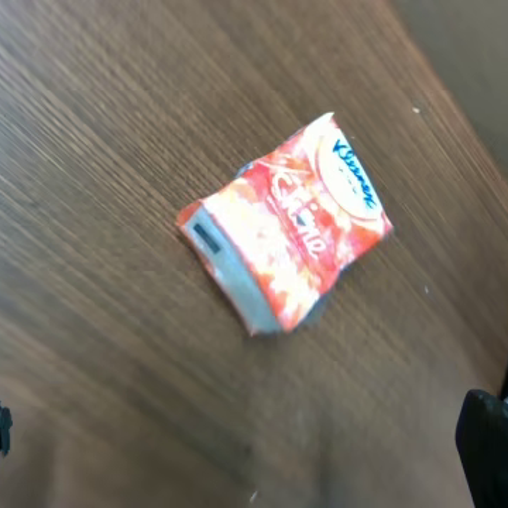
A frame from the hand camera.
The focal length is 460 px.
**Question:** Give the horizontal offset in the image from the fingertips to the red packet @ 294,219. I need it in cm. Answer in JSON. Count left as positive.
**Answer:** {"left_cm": -2.3}

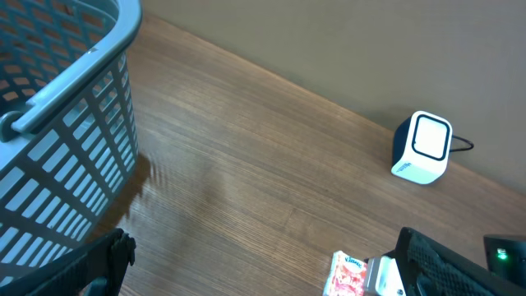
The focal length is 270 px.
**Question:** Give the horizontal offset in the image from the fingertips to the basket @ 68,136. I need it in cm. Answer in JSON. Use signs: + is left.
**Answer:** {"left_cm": 16.9}

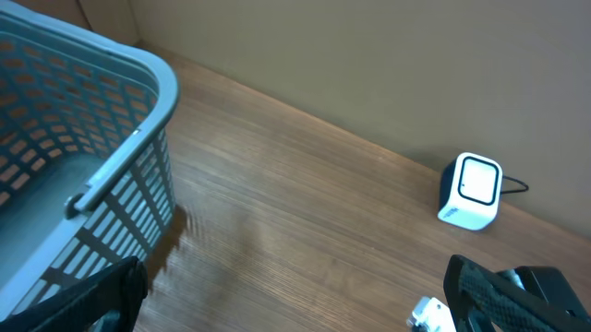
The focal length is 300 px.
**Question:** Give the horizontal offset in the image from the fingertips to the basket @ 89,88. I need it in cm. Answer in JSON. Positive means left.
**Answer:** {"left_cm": 25.9}

